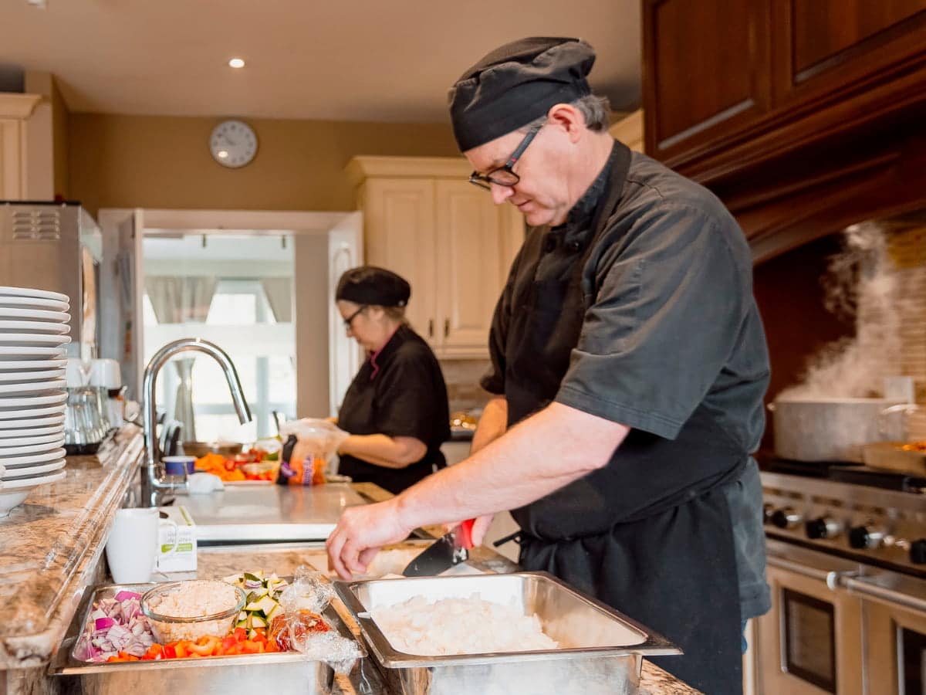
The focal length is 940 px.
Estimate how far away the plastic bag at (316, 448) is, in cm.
288.1
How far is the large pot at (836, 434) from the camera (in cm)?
249.8
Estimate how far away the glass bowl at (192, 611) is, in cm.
101.4
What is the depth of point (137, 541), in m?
1.45
